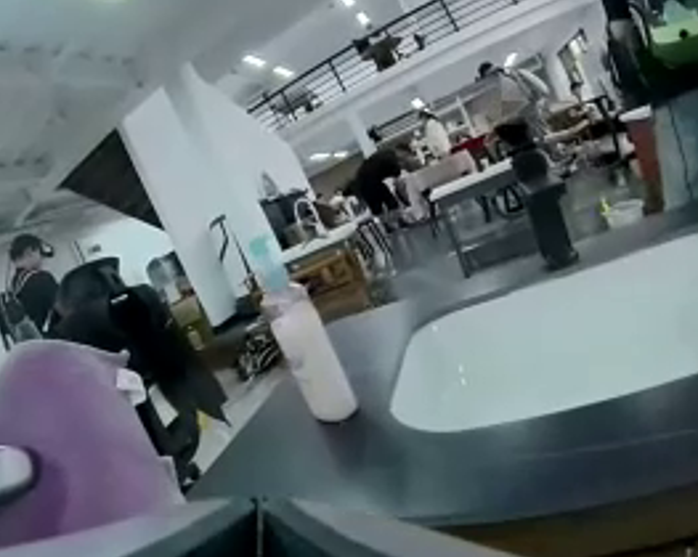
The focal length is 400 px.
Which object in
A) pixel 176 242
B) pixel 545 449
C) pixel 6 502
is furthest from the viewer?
pixel 176 242

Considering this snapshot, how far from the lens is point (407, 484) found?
271 mm

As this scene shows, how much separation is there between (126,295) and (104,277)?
10.2cm

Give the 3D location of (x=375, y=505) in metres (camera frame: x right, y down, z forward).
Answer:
(0.023, 0.157, 0.259)

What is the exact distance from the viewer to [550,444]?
25.4 centimetres

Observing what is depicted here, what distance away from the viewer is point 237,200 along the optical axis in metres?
3.07

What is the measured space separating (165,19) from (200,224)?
1.87 meters

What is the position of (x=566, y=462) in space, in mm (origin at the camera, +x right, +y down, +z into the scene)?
(141, 112, 232)

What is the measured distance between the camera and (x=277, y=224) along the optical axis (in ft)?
12.05

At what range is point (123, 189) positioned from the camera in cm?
444.8

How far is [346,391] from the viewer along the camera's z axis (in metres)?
0.39

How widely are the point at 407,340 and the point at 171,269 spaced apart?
4589mm

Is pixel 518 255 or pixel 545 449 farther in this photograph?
pixel 518 255

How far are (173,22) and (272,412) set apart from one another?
135.29 inches

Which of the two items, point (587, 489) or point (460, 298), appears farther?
point (460, 298)

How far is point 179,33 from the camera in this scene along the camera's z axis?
2.77 metres

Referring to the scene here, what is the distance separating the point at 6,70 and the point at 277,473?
3.04 meters

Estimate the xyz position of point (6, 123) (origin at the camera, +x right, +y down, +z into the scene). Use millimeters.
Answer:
(-2832, -1410, 2532)

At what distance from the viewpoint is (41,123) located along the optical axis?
2.90 m

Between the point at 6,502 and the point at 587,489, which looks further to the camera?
the point at 587,489

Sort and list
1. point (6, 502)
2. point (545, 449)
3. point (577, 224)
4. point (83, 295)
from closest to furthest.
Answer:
point (6, 502)
point (545, 449)
point (83, 295)
point (577, 224)

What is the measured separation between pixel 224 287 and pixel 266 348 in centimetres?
101.1

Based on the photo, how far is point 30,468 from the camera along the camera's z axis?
149 millimetres
